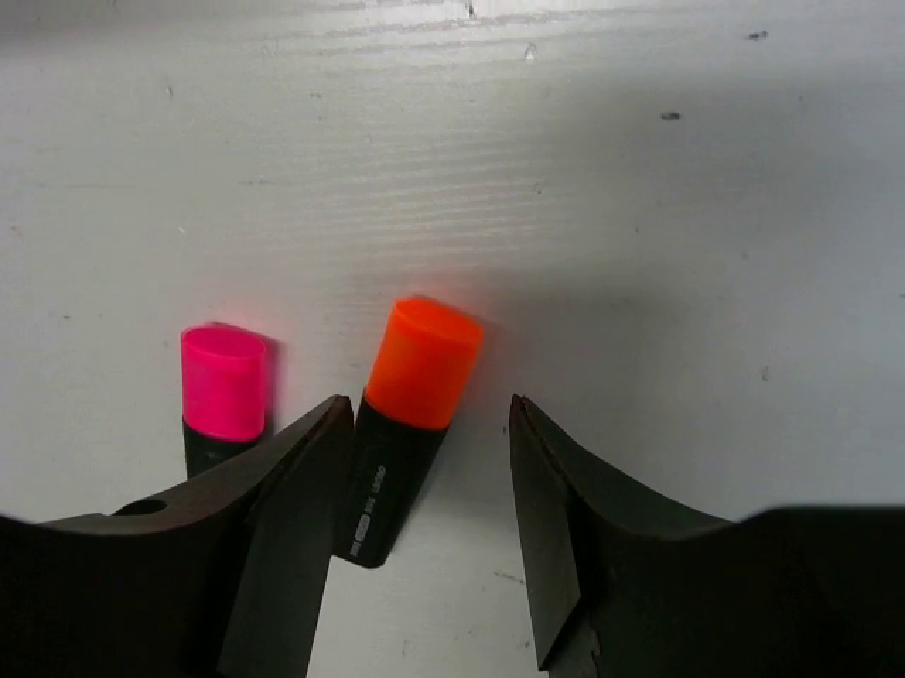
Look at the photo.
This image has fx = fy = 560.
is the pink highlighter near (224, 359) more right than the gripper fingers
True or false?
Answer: False.
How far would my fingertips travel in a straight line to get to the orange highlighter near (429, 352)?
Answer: 1.5cm.
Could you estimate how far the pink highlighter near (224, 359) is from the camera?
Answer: 16.3cm.
